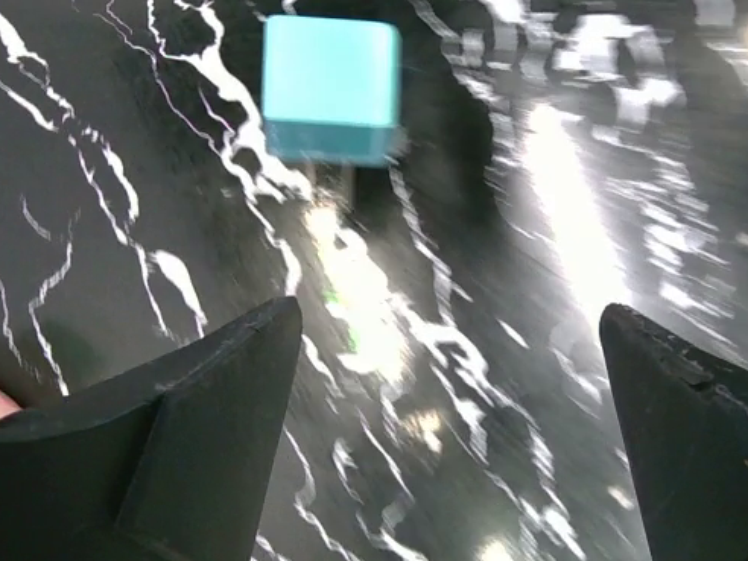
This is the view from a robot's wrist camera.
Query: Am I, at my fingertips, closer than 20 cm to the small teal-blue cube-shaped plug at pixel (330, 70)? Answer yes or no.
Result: yes
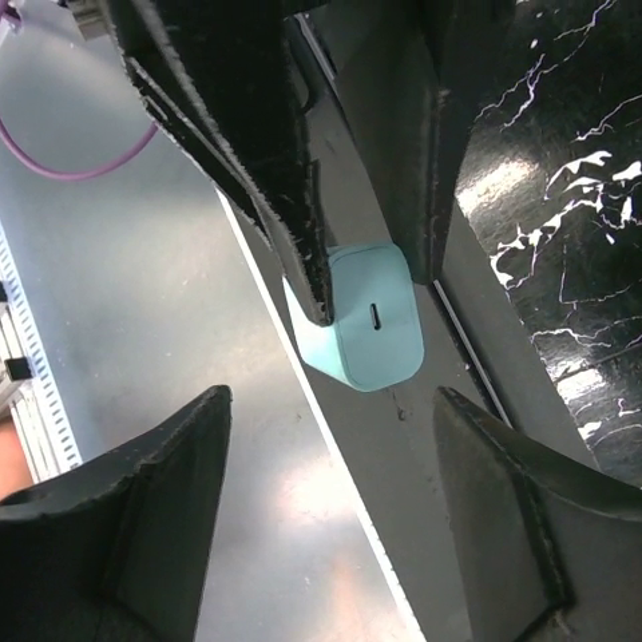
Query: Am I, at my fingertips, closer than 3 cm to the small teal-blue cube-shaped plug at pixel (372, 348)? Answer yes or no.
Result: yes
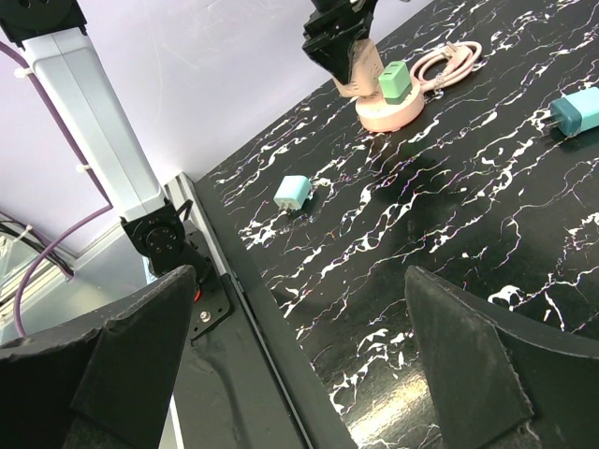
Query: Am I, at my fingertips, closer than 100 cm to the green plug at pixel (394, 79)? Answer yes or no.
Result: yes
